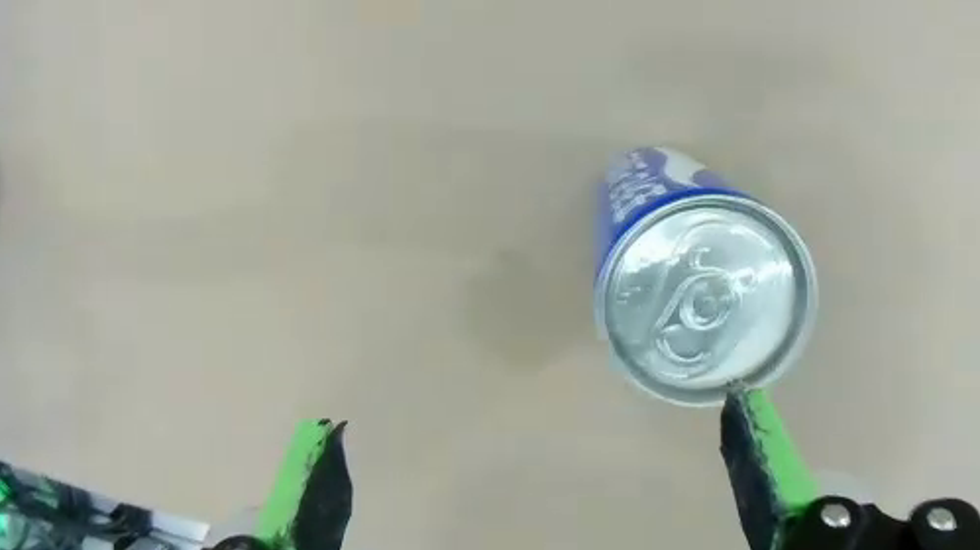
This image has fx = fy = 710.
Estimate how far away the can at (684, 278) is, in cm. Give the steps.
Actual size: about 5.3 cm
Edge pixels: (598, 269), (815, 293)
Size in pixels = sqrt((815 - 598)^2 + (293 - 269)^2) = 218 px
Distance from the camera = focal length * actual size / size in pixels = 710 * 5.3 / 218 = 17.3 cm
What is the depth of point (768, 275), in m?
0.161
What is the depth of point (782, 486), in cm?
10.6
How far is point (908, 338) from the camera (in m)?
0.298
